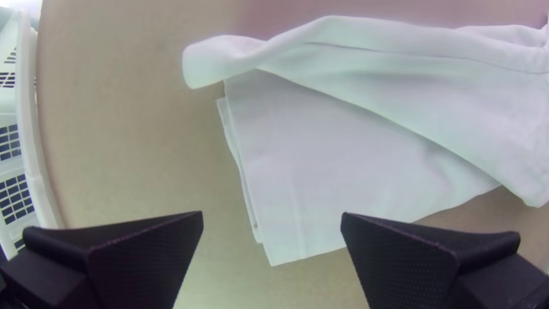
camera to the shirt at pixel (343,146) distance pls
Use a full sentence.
The distance from the camera to the shirt at pixel (343,146) is 15.9 cm.
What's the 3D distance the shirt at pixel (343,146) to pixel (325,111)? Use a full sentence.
The distance separating the shirt at pixel (343,146) and pixel (325,111) is roughly 2.7 cm.
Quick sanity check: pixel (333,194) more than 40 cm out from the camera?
no
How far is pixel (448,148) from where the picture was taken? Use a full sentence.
The range from the camera to pixel (448,148) is 14.8 cm.
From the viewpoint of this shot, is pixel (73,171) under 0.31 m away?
yes
